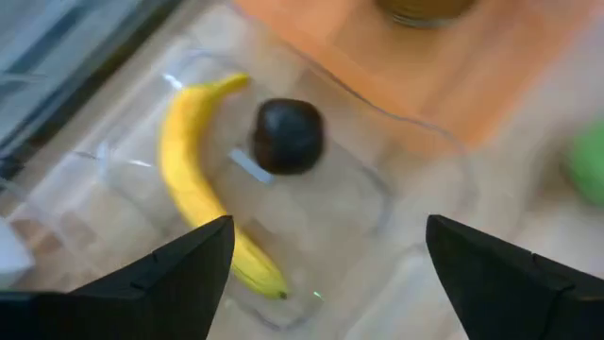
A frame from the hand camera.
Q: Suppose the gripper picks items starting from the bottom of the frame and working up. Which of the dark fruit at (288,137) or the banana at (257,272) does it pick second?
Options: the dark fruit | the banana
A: the dark fruit
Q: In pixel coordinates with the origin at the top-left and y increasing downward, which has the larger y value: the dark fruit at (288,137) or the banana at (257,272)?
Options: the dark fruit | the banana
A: the banana
